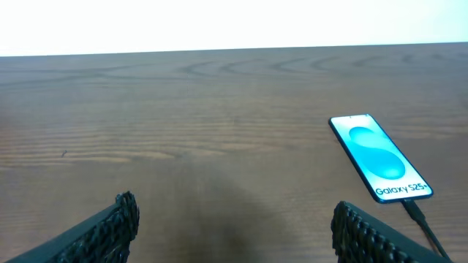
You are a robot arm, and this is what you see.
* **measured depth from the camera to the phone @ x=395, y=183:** 0.303 m
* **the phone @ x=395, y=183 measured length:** 0.155 m
